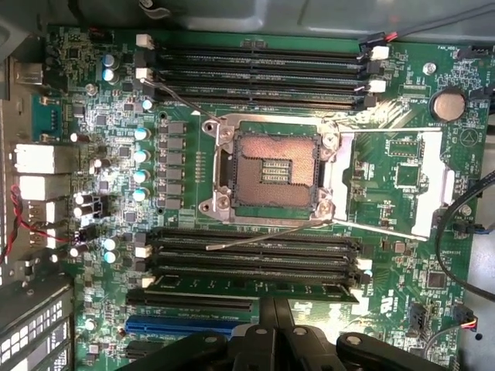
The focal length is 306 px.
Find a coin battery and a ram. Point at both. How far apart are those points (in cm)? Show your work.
Coin battery: pixel (447, 104), depth ≈ 20.2 cm
Ram: pixel (239, 285), depth ≈ 20.6 cm
Difference in the image plane ≈ 18.5 cm
Depth difference = 20.6 − 20.2 = 0.4 cm
Distance = √(difference in the image plane² + depth difference²) = √(18.5² + 0.4²) = 18.5 cm
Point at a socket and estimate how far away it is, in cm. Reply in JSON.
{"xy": [270, 173], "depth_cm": 21.3}
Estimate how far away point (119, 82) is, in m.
0.209
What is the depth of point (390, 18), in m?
0.174
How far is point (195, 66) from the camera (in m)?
0.204
